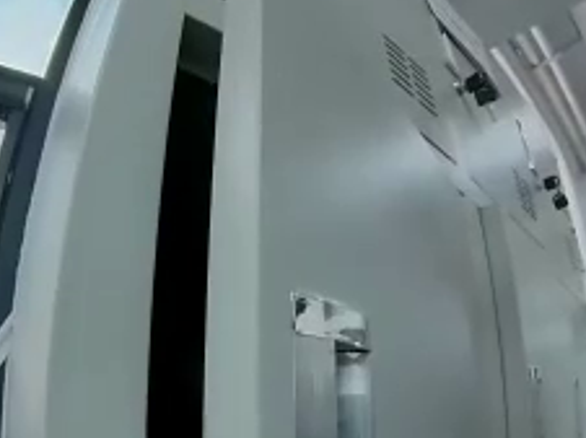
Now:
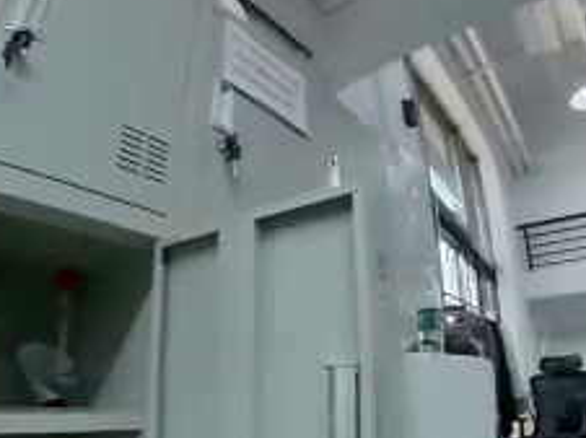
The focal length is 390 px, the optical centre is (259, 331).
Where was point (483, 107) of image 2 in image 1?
[549, 102]
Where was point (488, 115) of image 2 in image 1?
[554, 109]
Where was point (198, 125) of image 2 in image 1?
[435, 59]
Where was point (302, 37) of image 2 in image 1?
hidden
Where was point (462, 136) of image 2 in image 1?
hidden
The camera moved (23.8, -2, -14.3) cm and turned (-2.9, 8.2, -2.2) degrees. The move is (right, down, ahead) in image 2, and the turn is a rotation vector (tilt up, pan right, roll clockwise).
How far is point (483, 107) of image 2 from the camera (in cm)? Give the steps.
Same point in image 1: (549, 102)
Lens distortion: too large to triangulate
Estimated depth ~ 472.6 cm
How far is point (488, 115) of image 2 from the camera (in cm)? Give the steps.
Same point in image 1: (554, 109)
Lens distortion: too large to triangulate
Estimated depth ~ 486.3 cm
